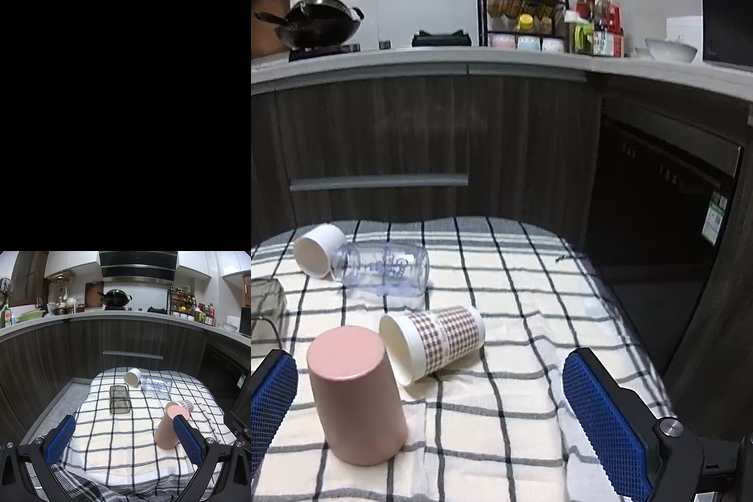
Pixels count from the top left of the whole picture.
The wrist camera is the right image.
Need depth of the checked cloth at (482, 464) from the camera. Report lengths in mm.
Around 264 millimeters.
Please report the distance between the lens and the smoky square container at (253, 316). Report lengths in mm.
I'd say 309 millimeters.
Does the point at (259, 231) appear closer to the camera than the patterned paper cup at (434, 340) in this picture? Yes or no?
No
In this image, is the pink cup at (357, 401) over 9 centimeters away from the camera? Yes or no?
Yes
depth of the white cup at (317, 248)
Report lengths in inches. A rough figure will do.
Depth: 18 inches.
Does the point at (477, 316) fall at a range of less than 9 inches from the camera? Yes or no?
No
